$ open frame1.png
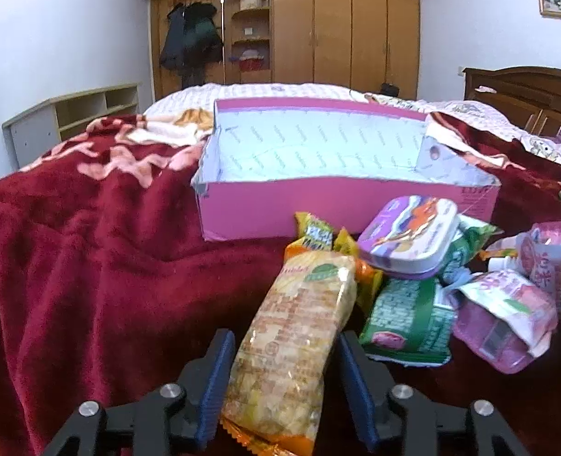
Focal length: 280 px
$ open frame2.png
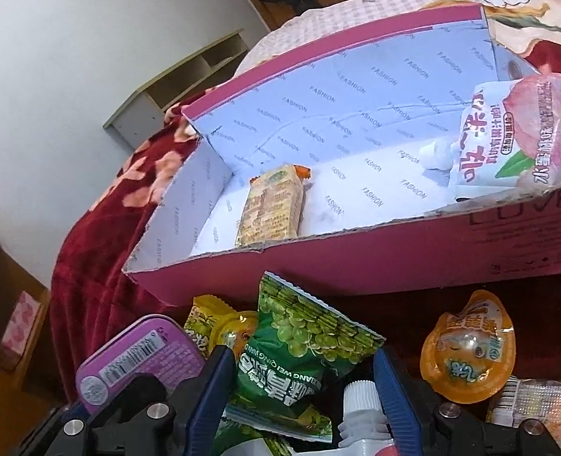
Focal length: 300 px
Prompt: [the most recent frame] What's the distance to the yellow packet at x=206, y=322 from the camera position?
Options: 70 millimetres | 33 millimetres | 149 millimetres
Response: 149 millimetres

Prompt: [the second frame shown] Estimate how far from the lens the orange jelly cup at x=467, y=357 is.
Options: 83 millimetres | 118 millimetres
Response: 83 millimetres

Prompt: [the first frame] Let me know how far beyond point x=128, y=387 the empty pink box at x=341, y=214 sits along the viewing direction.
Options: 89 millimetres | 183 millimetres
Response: 89 millimetres

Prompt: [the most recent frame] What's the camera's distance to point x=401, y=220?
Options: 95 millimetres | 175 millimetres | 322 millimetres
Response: 95 millimetres

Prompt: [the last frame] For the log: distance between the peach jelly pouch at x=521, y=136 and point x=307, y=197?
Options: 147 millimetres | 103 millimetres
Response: 147 millimetres

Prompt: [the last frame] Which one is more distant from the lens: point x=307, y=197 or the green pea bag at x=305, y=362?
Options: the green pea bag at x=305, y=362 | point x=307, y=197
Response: point x=307, y=197

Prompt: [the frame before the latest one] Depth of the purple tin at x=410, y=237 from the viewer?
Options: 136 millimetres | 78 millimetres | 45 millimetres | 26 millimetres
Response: 136 millimetres

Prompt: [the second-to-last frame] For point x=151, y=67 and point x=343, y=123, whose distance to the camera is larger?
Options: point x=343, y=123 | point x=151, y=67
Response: point x=151, y=67

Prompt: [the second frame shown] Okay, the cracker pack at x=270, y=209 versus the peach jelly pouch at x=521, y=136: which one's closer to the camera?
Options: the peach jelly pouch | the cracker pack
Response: the peach jelly pouch

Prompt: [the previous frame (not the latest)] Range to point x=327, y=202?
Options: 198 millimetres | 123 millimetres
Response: 198 millimetres

